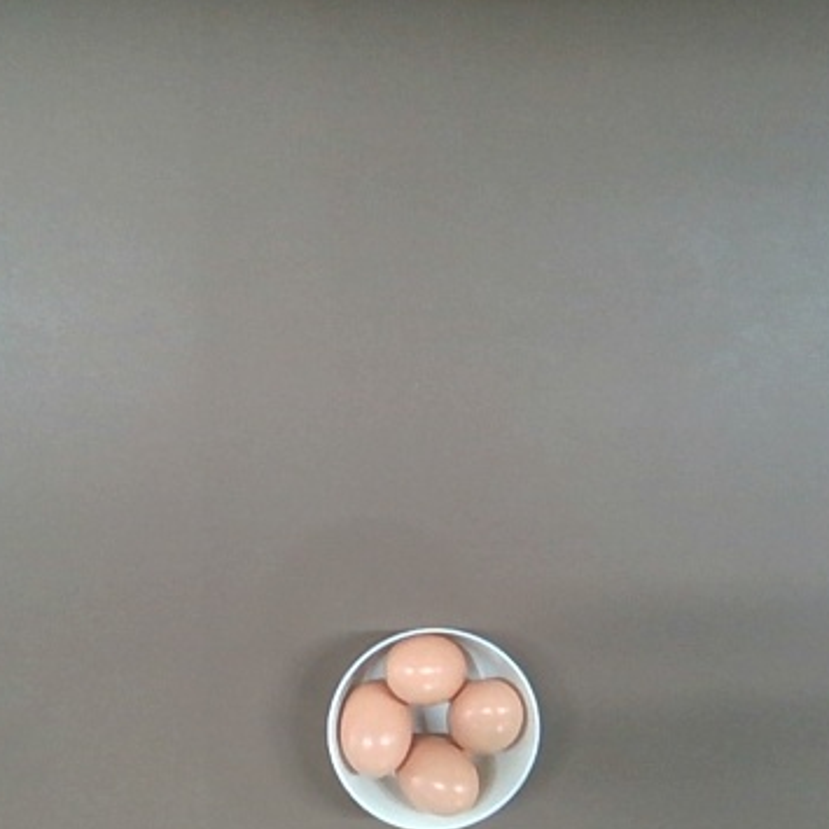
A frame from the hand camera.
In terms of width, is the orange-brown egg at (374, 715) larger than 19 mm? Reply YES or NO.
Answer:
YES
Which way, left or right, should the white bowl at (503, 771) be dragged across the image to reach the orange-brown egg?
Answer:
Left
